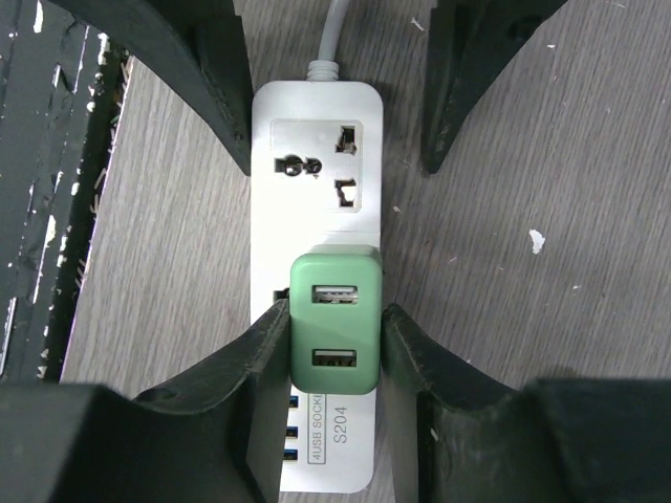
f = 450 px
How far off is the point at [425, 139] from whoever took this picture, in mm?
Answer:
roughly 171 millimeters
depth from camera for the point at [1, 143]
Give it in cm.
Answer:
roughly 20 centimeters
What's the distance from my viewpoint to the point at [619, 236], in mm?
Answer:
roughly 194 millimeters
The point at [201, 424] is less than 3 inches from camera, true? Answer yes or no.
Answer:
yes
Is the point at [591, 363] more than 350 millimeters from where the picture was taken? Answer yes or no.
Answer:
no
